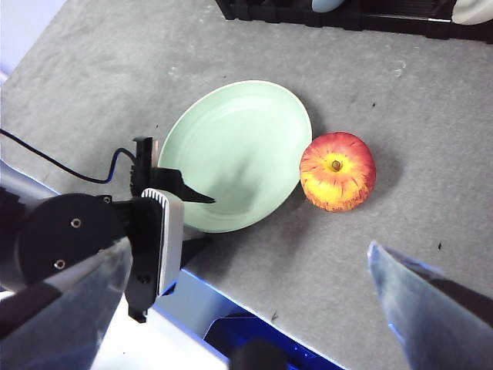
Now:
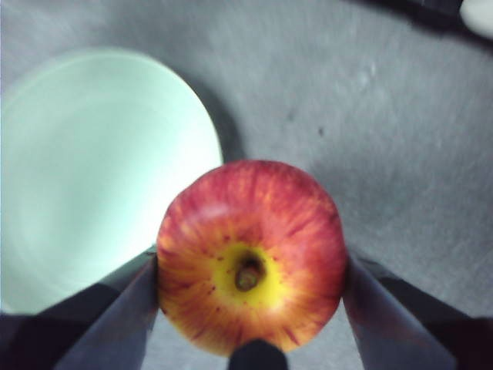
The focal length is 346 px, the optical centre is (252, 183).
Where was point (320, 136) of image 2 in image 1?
[373, 107]
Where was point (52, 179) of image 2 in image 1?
[206, 159]
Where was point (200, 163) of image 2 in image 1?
[296, 133]
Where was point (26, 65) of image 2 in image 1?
[187, 102]
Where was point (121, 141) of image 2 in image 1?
[246, 132]
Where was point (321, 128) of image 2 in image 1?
[373, 102]
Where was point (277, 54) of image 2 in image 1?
[340, 67]
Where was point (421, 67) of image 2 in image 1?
[436, 57]
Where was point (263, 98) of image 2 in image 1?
[334, 93]
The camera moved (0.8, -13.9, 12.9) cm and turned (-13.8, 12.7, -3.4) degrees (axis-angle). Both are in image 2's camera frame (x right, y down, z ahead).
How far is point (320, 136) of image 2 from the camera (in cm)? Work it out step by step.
Match in image 1: (373, 107)
Lens distortion: small
Corrected for the turn = (373, 107) rotated by (13.8, -12.7, 3.4) degrees = (305, 25)
Parallax in y = 25 - 136 = -111 px
Pixels from centre = 25 - 183 = -158 px
Depth = (focal length * move down - pixels from centre * move ahead) / parallax = (346 * (-13.9) - (-158) * 12.9) / (-111) = (-4809.4 - (-2038.2)) / (-111) = -2771.2 / (-111) = 25.0 cm
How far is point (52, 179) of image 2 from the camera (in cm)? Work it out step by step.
Match in image 1: (206, 159)
Lens distortion: small
Corrected for the turn = (206, 159) rotated by (13.8, -12.7, 3.4) degrees = (124, 62)
Parallax in y = 62 - 179 = -117 px
Pixels from centre = 62 - 183 = -121 px
Depth = (focal length * move down - pixels from centre * move ahead) / parallax = (346 * (-13.9) - (-121) * 12.9) / (-117) = (-4809.4 - (-1560.9)) / (-117) = -3248.5 / (-117) = 27.8 cm
